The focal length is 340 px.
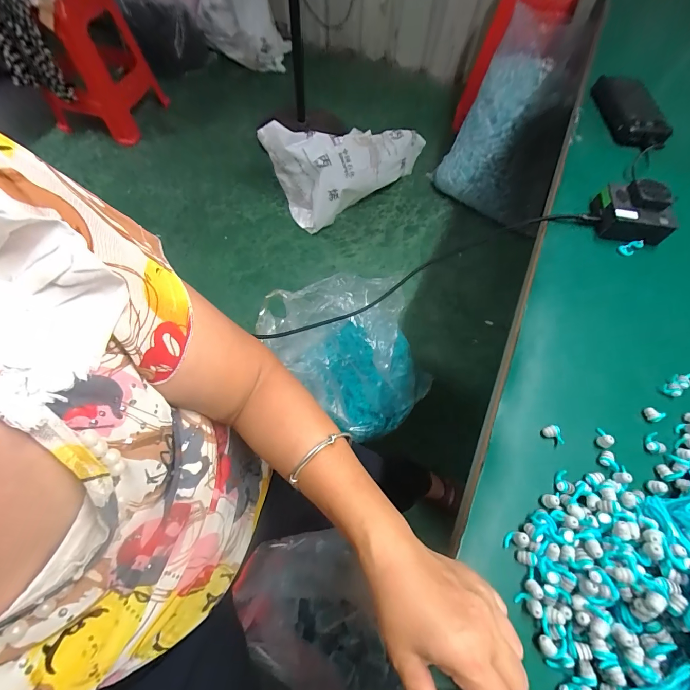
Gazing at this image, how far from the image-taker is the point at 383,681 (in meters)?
0.709

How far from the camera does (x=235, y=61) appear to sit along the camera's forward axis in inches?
74.05

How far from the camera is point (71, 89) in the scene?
1465 mm

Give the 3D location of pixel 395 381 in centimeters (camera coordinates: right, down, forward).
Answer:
(13.4, 9.7, 90.5)

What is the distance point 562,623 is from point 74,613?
1.084 ft

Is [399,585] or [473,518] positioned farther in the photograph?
[473,518]

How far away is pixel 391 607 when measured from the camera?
9.13 inches

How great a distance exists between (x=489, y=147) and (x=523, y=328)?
1070 millimetres

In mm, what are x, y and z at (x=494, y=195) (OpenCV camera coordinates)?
(594, -594, 1351)

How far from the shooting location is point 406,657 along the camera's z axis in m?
0.228

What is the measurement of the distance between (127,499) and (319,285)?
591mm

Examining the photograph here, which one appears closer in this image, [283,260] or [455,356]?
[455,356]

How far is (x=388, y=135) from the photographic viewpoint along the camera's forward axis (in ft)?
4.208

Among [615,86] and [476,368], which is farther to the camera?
[476,368]

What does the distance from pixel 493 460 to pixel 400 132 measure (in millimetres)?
1367

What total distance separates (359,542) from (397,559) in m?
0.029

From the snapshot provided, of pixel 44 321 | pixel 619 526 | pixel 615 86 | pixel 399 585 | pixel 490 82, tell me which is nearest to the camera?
pixel 44 321

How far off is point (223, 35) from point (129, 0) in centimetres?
44.1

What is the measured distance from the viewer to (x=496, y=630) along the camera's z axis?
234mm

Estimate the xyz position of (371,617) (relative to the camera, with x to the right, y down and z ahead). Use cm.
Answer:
(5.5, 55.3, 69.1)

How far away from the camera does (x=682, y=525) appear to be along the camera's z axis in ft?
0.885

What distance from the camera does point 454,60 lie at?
6.987 ft

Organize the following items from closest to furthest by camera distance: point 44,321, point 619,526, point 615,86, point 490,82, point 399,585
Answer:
point 44,321, point 399,585, point 619,526, point 615,86, point 490,82
